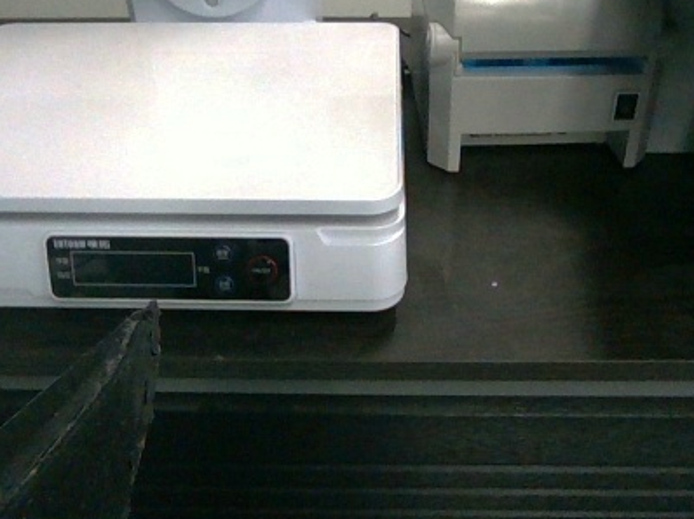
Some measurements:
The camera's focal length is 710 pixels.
Tell me the sideways offset of the blue-topped printer located at column 544, row 33 relative to the end effector. Measure in centimetres. Reply in plain English.
=> 10.8 cm right.
Going 90 cm along the direction the fingers point: short of the blue-topped printer located at column 544, row 33 still? Write 1 for yes and 0 for no.
=> 0
